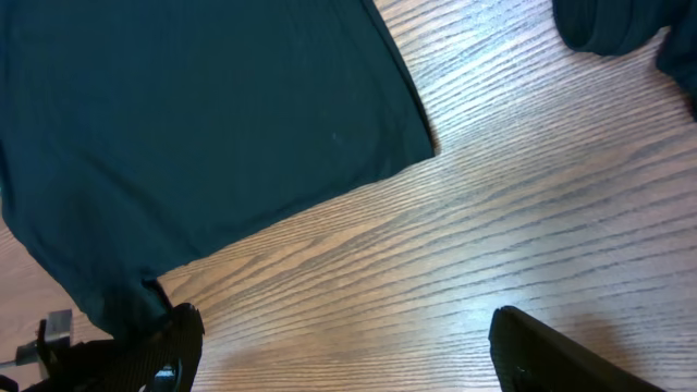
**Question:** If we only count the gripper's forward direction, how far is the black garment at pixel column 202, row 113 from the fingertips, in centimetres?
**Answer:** 25.9cm.

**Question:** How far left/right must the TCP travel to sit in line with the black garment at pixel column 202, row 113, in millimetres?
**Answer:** Left: 136mm.

